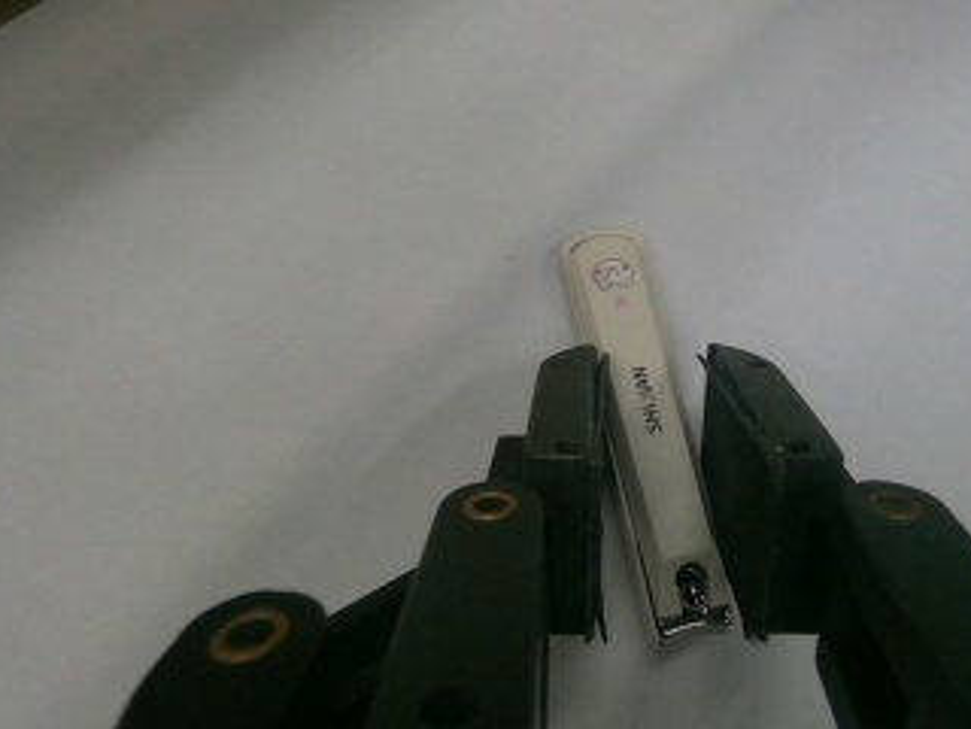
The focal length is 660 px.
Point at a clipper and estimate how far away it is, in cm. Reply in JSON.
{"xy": [684, 587], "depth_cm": 8.6}
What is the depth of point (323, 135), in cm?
13.7
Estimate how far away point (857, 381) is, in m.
0.118
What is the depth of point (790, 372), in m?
0.119
